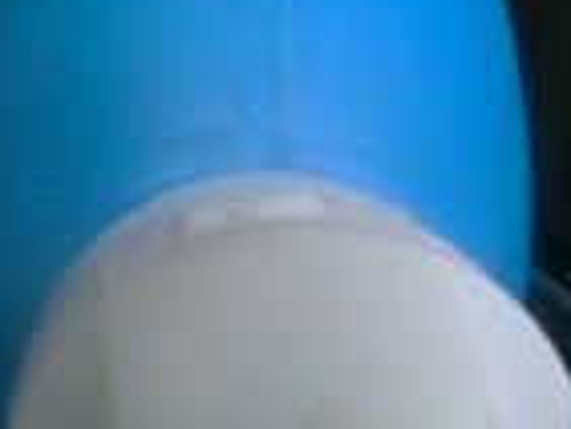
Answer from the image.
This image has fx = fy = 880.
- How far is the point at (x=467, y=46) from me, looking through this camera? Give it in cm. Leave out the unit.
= 7.3
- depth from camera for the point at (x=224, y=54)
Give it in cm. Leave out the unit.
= 6.3
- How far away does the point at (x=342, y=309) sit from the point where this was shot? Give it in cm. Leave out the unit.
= 5.7
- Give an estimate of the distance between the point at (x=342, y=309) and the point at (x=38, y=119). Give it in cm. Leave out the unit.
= 2.7
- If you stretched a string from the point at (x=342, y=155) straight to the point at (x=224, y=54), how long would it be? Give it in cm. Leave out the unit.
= 1.1
